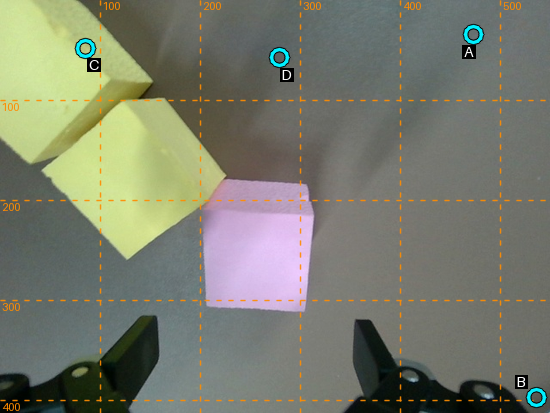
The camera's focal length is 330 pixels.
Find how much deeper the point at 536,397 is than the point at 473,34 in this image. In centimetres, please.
9.9 centimeters more distance.

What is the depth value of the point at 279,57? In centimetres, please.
Depth: 20.5 centimeters.

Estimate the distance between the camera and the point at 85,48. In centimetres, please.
The point at 85,48 sits about 15.7 centimeters away.

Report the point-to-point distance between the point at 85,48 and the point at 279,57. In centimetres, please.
Looks like 10.5 centimeters.

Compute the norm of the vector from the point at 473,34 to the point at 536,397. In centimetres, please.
Close to 31.5 centimeters.

